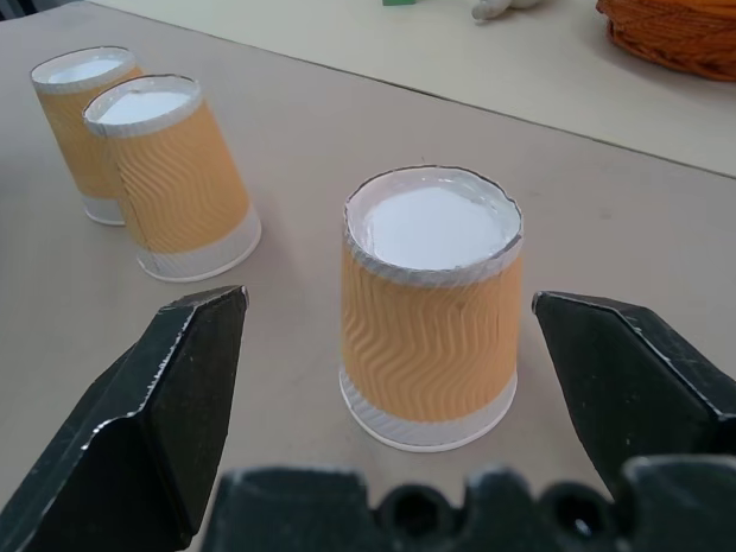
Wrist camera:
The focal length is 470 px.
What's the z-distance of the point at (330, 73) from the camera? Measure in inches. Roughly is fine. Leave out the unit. 17
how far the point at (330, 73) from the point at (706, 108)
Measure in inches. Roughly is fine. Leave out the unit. 12
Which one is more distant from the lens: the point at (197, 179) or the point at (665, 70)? point at (665, 70)
